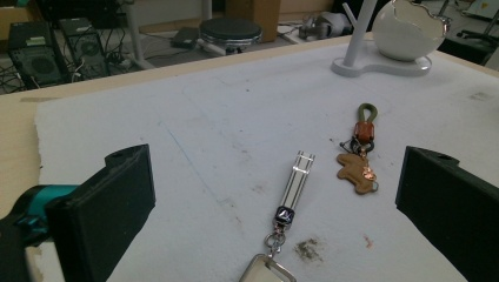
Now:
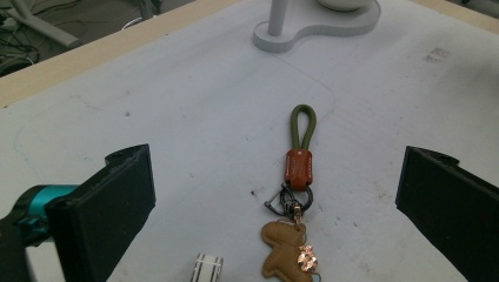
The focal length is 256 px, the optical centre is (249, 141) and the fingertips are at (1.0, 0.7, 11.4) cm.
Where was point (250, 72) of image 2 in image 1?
[328, 83]
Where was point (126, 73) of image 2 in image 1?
[245, 72]
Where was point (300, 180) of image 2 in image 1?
[365, 136]
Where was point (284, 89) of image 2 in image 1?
[353, 95]
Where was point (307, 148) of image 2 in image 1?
[371, 122]
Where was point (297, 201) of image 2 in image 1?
[362, 146]
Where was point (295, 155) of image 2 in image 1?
[362, 124]
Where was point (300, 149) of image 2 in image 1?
[366, 122]
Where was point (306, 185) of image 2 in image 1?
[369, 139]
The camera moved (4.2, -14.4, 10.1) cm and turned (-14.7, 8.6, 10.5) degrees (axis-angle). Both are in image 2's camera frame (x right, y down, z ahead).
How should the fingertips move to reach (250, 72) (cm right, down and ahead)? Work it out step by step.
In image 1: (328, 83)
Lens distortion: small
Without the rotation = (328, 83) rotated by (14.7, -8.6, -10.5) degrees = (275, 0)
Shift in y = 0 - 72 = -72 px
Pixels from centre = 0 - 141 = -141 px
Depth = (focal length · move down - pixels from centre · move ahead) / shift = (256 · (-14.4) - (-141) · 10.1) / (-72) = (-3686.4 - (-1424.1)) / (-72) = -2262.3 / (-72) = 31.4 cm
Right of the camera = (x - centre x) · depth / focal length = (250 - 249) · 31.4 / 256 = 0.1 cm
Down from the camera = (y - centre y) · depth / focal length = (72 - 141) · 31.4 / 256 = -8.5 cm
From the fingertips = (right, down, depth) - fingertips = (0.1, -8.5, 31.4) - (1.0, 0.7, 11.4) = (-0.9, -9.2, 20.0) cm
Between the fingers? no
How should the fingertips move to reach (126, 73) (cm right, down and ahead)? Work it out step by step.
In image 1: (245, 72)
Lens distortion: small
Without the rotation = (245, 72) rotated by (14.7, -8.6, -10.5) degrees = (183, -1)
Shift in y = -1 - 73 = -74 px
Pixels from centre = -1 - 141 = -142 px
Depth = (focal length · move down - pixels from centre · move ahead) / shift = (256 · (-14.4) - (-142) · 10.1) / (-74) = (-3686.4 - (-1434.2)) / (-74) = -2252.2 / (-74) = 30.4 cm
Right of the camera = (x - centre x) · depth / focal length = (126 - 249) · 30.4 / 256 = -14.6 cm
Down from the camera = (y - centre y) · depth / focal length = (73 - 141) · 30.4 / 256 = -8.1 cm
From the fingertips = (right, down, depth) - fingertips = (-14.6, -8.1, 30.4) - (1.0, 0.7, 11.4) = (-15.6, -8.8, 19.0) cm
Between the fingers? no
